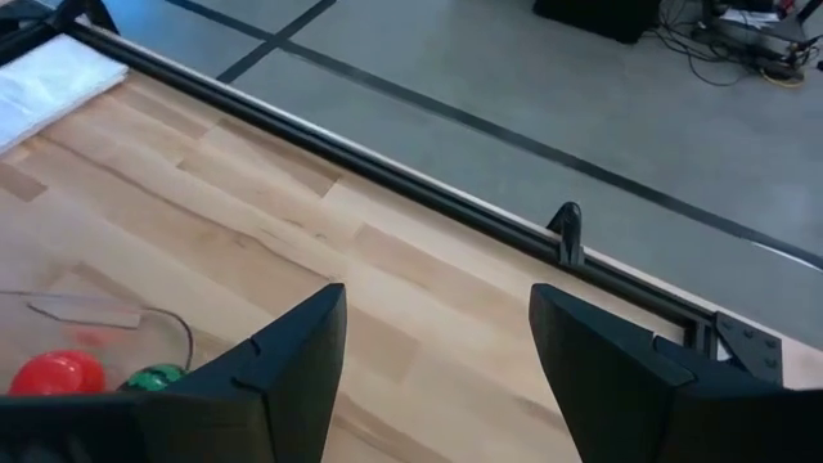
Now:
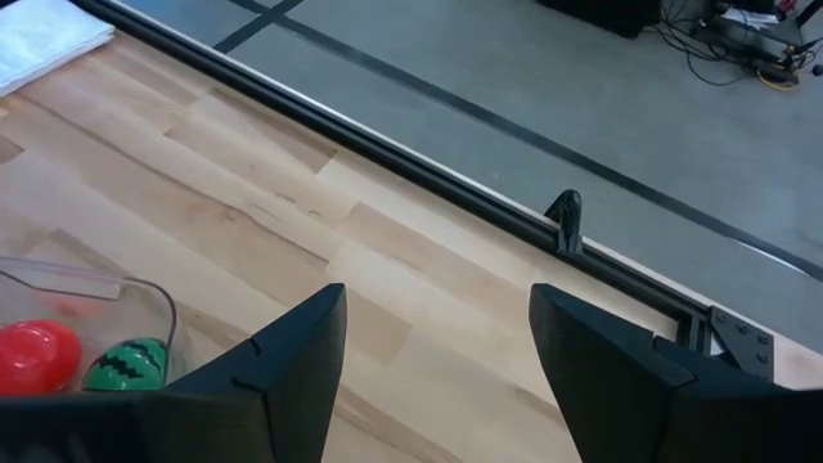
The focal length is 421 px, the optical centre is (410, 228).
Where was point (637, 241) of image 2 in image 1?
[647, 246]
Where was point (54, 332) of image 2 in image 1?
[79, 361]
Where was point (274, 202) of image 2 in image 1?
[283, 227]
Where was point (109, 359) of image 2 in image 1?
[131, 385]
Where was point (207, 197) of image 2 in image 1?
[219, 225]
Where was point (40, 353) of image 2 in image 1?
[66, 381]
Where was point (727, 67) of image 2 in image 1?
[730, 67]
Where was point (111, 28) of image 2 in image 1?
[125, 69]
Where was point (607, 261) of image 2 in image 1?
[610, 271]
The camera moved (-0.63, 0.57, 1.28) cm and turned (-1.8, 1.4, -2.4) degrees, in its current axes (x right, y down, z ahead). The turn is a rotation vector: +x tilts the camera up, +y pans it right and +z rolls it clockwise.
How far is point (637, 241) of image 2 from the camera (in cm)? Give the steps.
Same point in image 1: (647, 246)
Lens distortion: small
Without the rotation = (647, 246) rotated by (1.8, -1.4, 2.4) degrees = (633, 242)
Disparity in x = 633 - 637 = -4 px, too small to triangulate
Depth by eye ≈ 157.4 cm
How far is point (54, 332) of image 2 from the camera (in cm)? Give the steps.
Same point in image 1: (79, 361)
Lens distortion: small
Without the rotation = (79, 361) rotated by (1.8, -1.4, 2.4) degrees = (60, 335)
Disparity in x = 60 - 54 = 6 px, too small to triangulate
Depth by eye ≈ 29.3 cm
